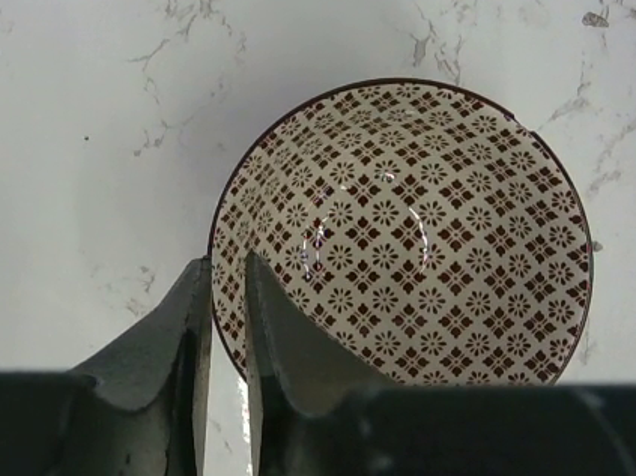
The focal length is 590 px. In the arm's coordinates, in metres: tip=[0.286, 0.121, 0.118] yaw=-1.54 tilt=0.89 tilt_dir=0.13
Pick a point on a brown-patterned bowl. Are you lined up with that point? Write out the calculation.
Brown-patterned bowl: pixel (417, 219)
Going straight down, the gripper lands at: (247, 251)
Gap right in the picture ≈ 0.063 m
Gap up in the picture ≈ 0.009 m
Picture right, in the arm's axes = (cos(yaw), sin(yaw)) = (cos(-1.54), sin(-1.54)) = (0.031, -1.000)
Picture up, in the arm's axes = (-sin(yaw), cos(yaw)) = (1.000, 0.031)
Move = gap right · picture right + gap up · picture up = 0.063 · (0.031, -1.000) + 0.009 · (1.000, 0.031) = (0.011, -0.063) m
New position = tip + move = (0.286, 0.121) + (0.011, -0.063) = (0.297, 0.058) m
Length of the move = √(0.011² + (-0.063)²) = 0.064 m
Lined up (within 0.02 m)? 0.064 ≥ 0.02, so no
